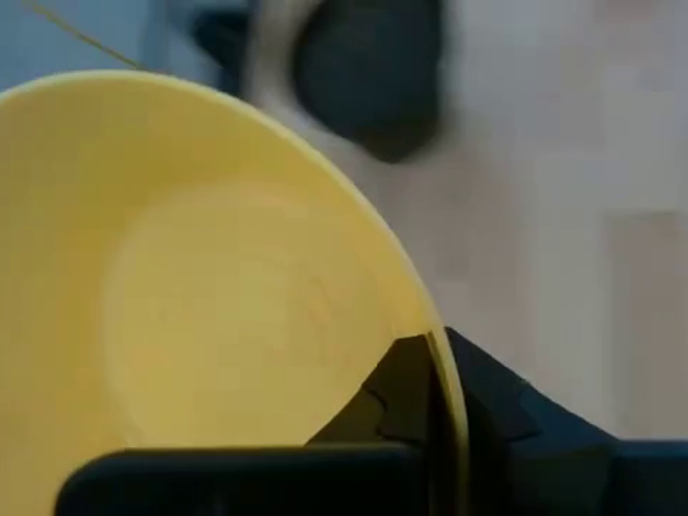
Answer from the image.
Check: the point at (187, 254) nearer than 40 centimeters to camera?
[A] No
[B] Yes
Answer: [B] Yes
Check: the point at (417, 402) nearer than 3 centimeters to camera?
[A] No
[B] Yes
Answer: [A] No
Check: the point at (72, 361) nearer than 19 centimeters to camera?
[A] No
[B] Yes
Answer: [B] Yes
Check: the point at (43, 330) nearer than 7 centimeters to camera?
[A] Yes
[B] No
Answer: [B] No
Check: the point at (671, 414) nearer than 10 centimeters to camera?
[A] Yes
[B] No
Answer: [B] No
